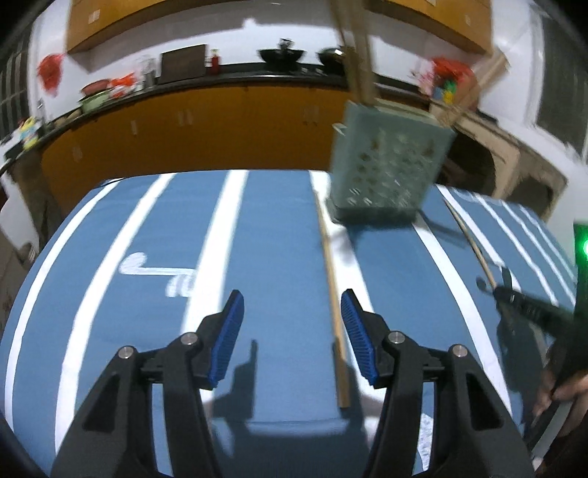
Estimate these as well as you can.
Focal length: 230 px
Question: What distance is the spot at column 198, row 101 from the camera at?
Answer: About 1081 millimeters from the camera.

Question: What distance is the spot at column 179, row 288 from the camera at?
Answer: About 190 millimeters from the camera.

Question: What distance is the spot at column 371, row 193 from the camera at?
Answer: About 252 millimeters from the camera.

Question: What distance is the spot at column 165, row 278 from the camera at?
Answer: About 195 millimeters from the camera.

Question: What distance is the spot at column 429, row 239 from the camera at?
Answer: About 265 millimeters from the camera.

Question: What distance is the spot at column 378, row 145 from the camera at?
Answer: About 204 millimeters from the camera.

